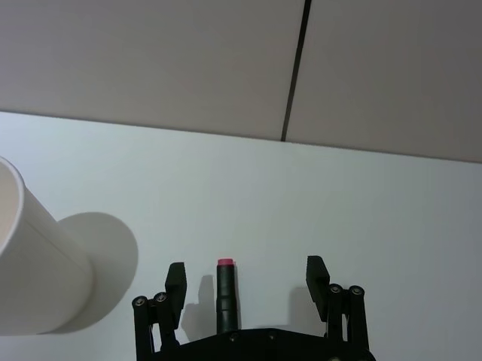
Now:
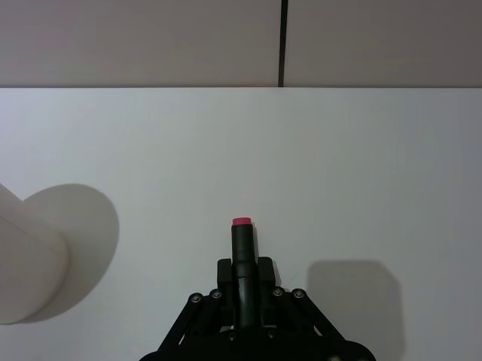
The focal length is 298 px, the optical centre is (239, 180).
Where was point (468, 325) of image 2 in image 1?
out of view
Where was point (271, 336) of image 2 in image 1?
on the gripper
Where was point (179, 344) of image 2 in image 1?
on the gripper
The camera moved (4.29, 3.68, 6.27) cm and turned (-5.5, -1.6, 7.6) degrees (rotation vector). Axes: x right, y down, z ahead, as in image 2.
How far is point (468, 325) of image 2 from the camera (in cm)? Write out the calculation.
Match in image 1: out of view, so can't triangulate
Depth ≈ 17.3 cm
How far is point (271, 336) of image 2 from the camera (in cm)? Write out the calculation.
Match in image 1: it moves with the camera, so can't triangulate
Depth ≈ 11.6 cm
